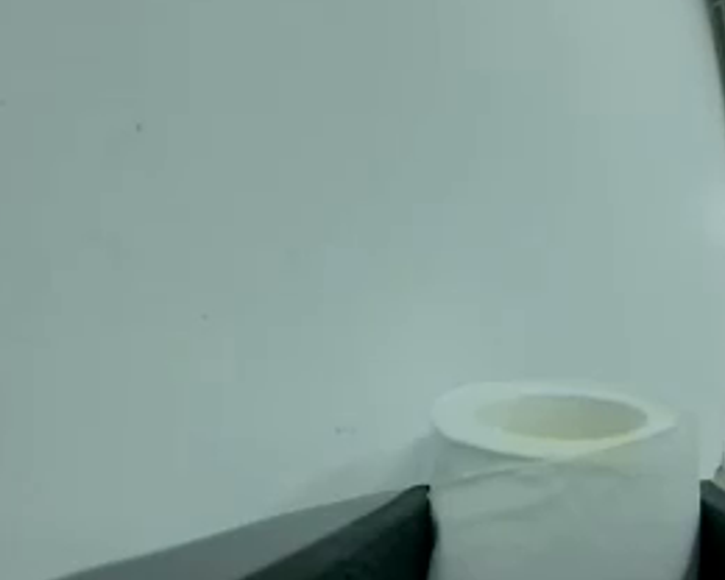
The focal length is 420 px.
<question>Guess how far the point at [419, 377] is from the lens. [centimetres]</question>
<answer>Approx. 13.7 cm.</answer>
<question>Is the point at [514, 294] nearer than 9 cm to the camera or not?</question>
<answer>No.</answer>
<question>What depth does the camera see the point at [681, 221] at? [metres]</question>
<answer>Approx. 0.495 m.</answer>
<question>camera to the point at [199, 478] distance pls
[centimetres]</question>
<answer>Approx. 9.3 cm.</answer>
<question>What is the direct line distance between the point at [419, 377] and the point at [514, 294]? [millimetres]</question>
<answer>Approx. 66 mm.</answer>
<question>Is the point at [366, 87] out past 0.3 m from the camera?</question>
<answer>No.</answer>
